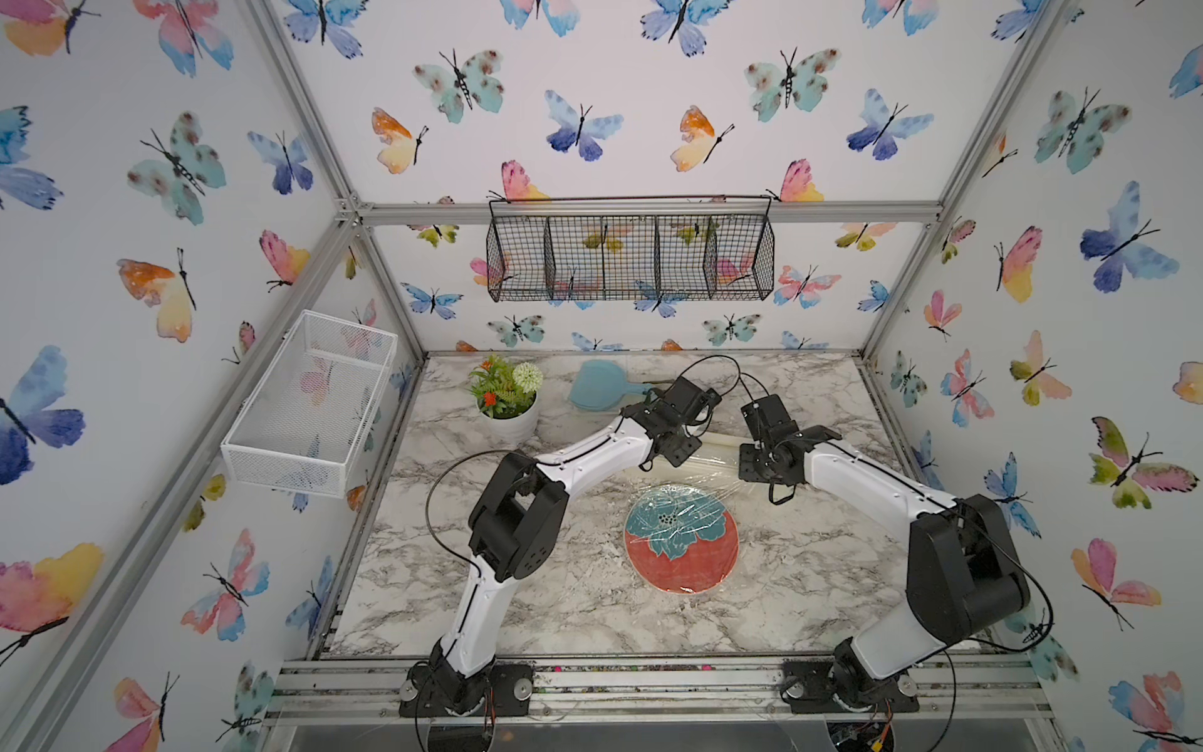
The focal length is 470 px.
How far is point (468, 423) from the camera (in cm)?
110.1
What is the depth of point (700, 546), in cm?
89.4
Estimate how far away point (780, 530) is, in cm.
93.0
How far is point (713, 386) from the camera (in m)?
1.166
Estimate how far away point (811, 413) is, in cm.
111.7
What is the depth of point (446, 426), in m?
1.089
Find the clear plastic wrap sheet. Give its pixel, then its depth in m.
(679, 539), 0.903 m
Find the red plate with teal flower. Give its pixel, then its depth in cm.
(680, 541), 90.3 cm
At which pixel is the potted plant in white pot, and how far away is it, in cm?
(505, 393), 94.1 cm
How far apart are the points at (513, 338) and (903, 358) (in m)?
0.968
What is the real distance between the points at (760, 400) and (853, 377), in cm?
58.9
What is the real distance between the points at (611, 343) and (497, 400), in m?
0.413
